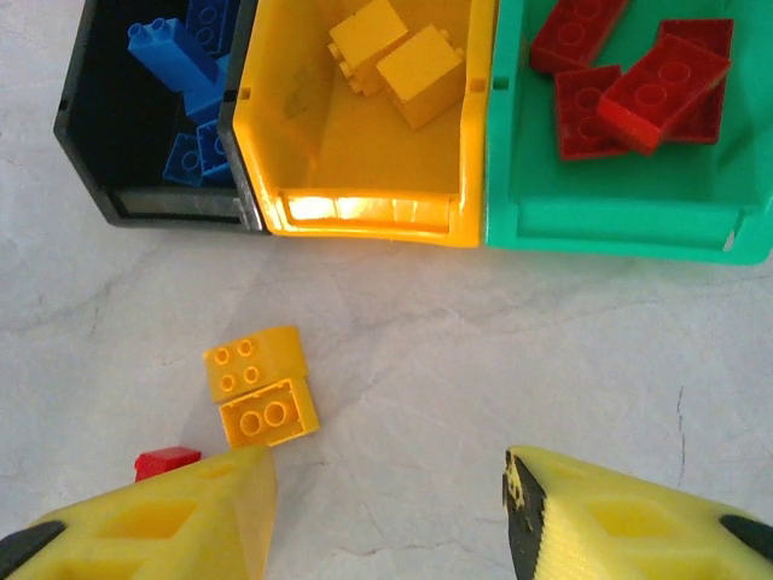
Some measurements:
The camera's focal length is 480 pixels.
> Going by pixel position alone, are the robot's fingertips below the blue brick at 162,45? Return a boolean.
true
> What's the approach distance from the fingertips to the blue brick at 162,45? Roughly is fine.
approximately 9 inches
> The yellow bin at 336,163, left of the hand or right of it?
left
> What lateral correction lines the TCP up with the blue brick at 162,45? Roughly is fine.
left 5 inches
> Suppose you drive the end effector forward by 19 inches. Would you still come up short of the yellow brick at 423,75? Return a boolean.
false
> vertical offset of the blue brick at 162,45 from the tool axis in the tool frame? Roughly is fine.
up 3 inches
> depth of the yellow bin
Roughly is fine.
approximately 12 inches
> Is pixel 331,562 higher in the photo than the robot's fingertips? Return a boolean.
false
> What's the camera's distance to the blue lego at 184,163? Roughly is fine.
approximately 12 inches
